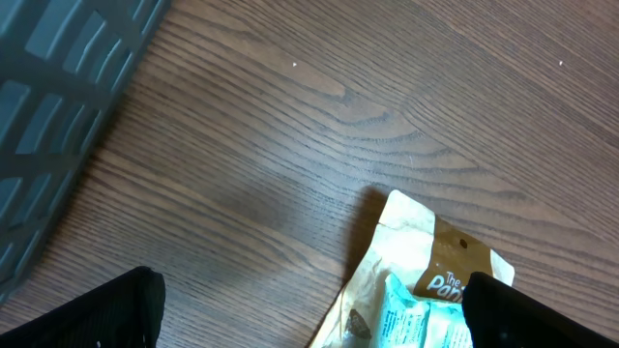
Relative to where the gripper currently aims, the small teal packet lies 78 millimeters to the right and 113 millimeters down.
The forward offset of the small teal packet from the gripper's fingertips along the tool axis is 76 millimeters.
